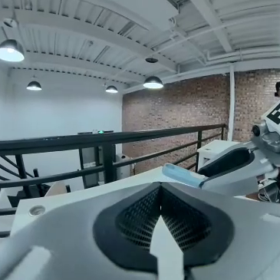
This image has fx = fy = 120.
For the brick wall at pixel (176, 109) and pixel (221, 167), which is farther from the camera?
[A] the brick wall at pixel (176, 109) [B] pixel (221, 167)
[A] the brick wall at pixel (176, 109)
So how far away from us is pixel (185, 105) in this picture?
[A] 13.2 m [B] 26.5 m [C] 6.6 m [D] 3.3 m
[D] 3.3 m
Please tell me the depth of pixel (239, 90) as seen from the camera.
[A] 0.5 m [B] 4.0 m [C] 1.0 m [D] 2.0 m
[D] 2.0 m
